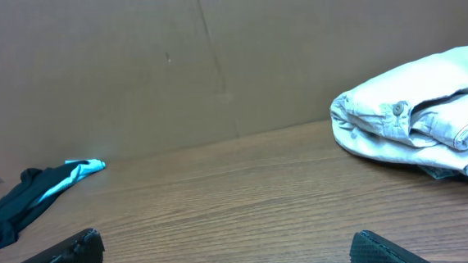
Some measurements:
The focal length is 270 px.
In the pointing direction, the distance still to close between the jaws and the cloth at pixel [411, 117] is 26 centimeters.
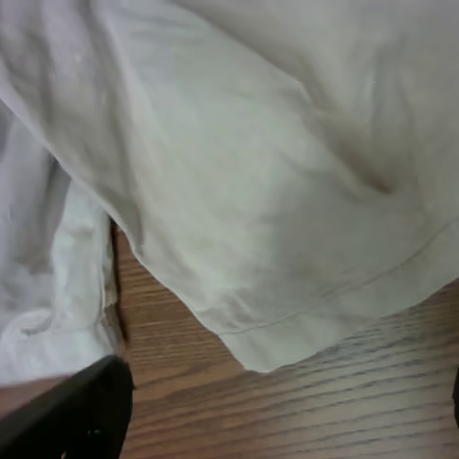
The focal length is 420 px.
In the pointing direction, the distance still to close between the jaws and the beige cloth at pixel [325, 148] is 13 centimeters.
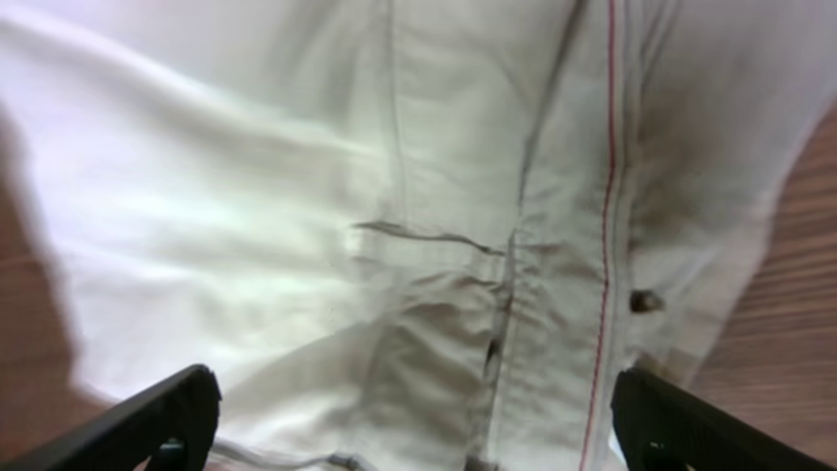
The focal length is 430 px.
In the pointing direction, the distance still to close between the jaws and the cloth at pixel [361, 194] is 10 centimeters.
